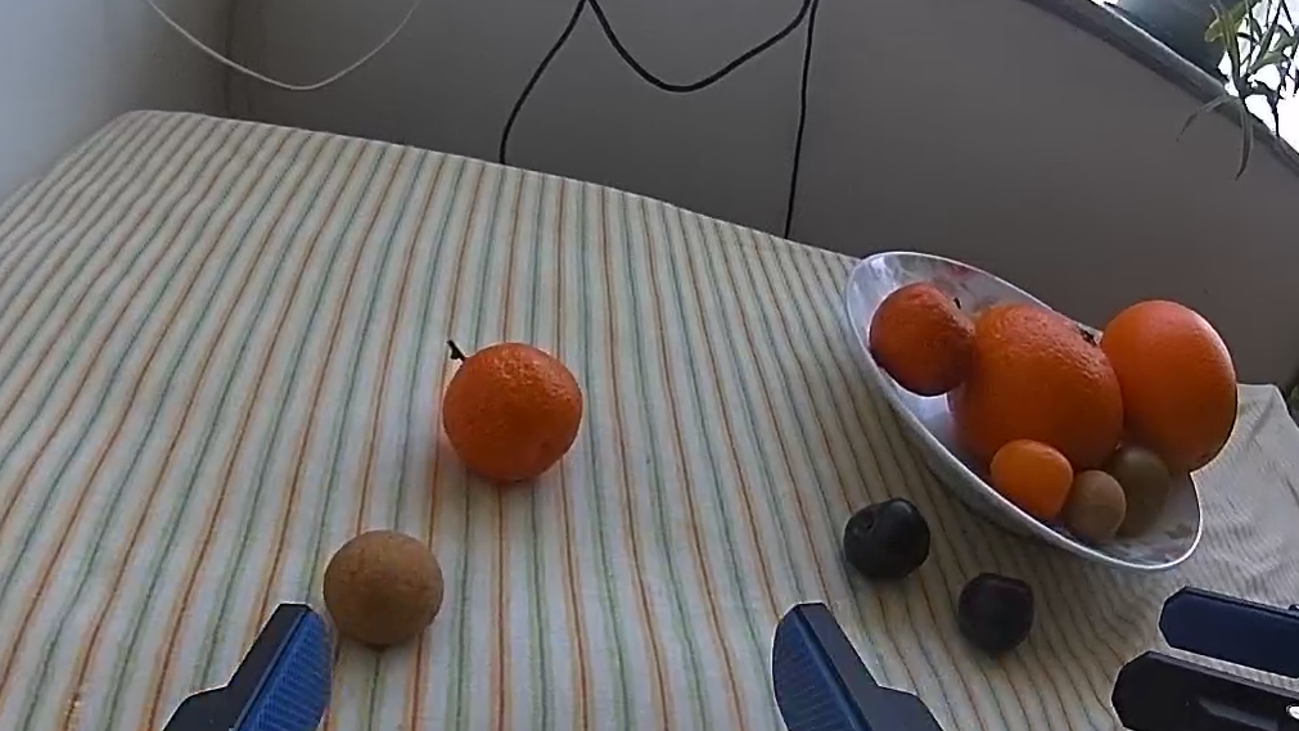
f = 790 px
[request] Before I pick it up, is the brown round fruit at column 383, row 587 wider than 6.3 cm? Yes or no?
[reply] no
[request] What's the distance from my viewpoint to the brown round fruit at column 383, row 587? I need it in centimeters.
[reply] 15.8 cm
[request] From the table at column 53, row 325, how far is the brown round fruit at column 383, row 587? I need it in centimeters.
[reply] 14.9 cm
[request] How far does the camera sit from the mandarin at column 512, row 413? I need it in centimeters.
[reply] 19.7 cm
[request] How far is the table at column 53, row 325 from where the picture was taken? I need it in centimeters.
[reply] 21.4 cm
